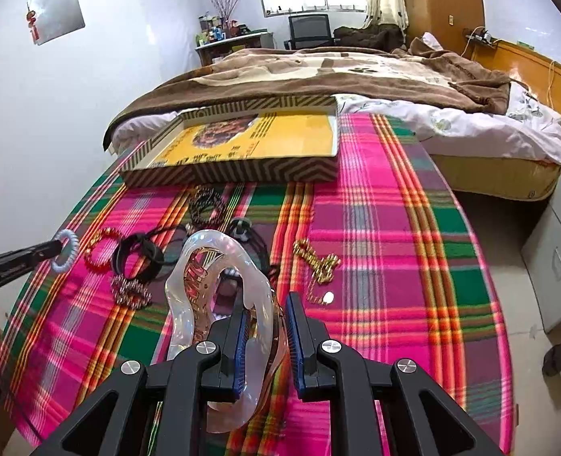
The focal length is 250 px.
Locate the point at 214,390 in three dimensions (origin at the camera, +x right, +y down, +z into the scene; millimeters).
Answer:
(-18, 47, 58)

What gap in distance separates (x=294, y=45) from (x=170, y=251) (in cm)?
276.3

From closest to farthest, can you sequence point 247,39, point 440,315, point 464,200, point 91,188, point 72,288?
point 440,315
point 72,288
point 91,188
point 464,200
point 247,39

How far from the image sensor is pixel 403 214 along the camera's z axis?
0.746 ft

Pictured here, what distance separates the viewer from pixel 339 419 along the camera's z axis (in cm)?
4.6

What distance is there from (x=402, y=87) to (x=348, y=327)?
929mm

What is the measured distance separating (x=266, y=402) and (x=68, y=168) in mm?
1590

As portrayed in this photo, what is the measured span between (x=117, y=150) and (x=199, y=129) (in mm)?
635

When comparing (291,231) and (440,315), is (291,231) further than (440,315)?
Yes

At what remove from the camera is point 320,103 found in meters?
0.41

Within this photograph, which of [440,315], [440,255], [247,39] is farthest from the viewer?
[247,39]

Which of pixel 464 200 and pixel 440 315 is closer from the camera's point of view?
pixel 440 315

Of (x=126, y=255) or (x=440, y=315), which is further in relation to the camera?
(x=126, y=255)

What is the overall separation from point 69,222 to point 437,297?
0.52 metres

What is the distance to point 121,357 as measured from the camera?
0.507 ft

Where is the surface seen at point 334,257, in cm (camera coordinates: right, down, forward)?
(4.5, 2.5, 20.3)

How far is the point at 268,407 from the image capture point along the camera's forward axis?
12.6 centimetres

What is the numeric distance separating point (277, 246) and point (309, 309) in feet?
0.22

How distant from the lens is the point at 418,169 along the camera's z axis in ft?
0.91

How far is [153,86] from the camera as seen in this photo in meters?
1.61

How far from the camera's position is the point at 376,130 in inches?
14.20

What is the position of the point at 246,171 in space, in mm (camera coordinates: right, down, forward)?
(-40, -66, 283)

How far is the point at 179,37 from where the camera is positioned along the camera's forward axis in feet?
5.74
